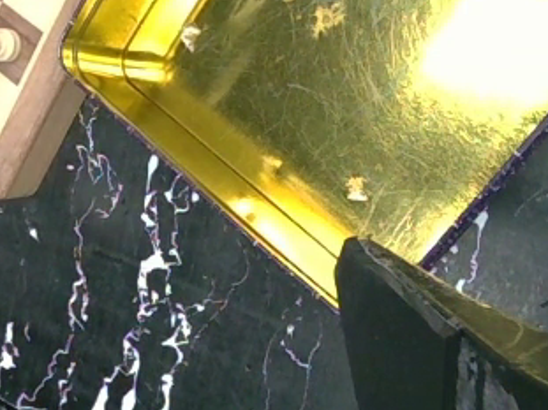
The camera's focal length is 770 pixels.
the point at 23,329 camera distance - 0.40 metres
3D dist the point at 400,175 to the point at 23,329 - 0.22 metres
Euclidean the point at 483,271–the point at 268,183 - 0.09 metres
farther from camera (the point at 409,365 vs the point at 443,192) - The point at 443,192
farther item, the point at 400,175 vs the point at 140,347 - The point at 140,347
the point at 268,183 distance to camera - 0.33 metres
